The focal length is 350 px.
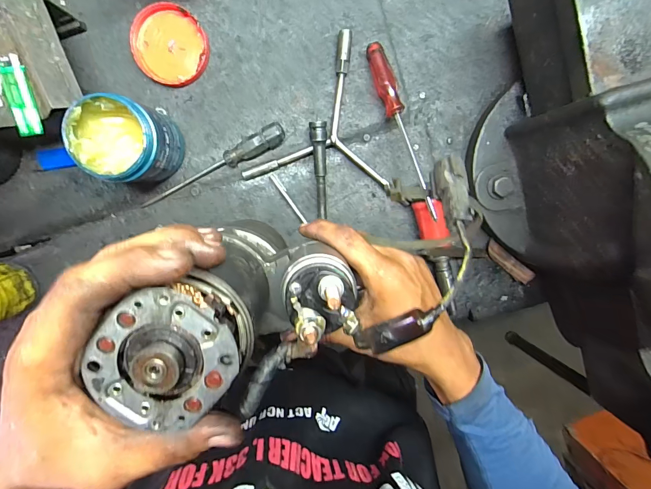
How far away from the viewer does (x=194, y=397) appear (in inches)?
6.63

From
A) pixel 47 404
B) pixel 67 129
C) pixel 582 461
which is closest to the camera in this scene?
pixel 47 404

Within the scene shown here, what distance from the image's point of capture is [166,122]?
425 mm

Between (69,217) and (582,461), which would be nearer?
(69,217)

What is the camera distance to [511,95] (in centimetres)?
44.3

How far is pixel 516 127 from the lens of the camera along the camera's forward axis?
427 mm

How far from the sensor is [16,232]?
0.484 metres

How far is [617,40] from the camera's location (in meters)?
0.321

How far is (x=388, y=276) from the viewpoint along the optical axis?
26.2 centimetres

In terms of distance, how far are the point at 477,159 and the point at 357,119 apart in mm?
163

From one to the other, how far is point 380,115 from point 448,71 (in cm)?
10.8

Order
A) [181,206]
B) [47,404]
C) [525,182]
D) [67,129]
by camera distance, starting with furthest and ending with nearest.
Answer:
[181,206] → [525,182] → [67,129] → [47,404]

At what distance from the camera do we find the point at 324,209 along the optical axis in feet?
1.584

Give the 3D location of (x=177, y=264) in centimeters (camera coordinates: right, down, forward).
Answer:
(-6.2, 0.8, 14.7)

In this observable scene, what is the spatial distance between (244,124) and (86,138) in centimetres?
18.0

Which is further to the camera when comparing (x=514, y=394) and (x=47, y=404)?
(x=514, y=394)

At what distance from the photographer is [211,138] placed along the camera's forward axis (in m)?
0.471

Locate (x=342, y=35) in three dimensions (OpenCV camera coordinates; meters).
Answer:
(0.022, -0.261, 0.443)

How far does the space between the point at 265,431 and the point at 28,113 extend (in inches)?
16.13

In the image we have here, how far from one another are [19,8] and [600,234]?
0.615 metres

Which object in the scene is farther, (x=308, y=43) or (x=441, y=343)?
(x=308, y=43)

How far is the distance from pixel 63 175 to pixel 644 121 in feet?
2.087

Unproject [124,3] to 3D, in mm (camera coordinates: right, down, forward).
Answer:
(-248, -298, 437)
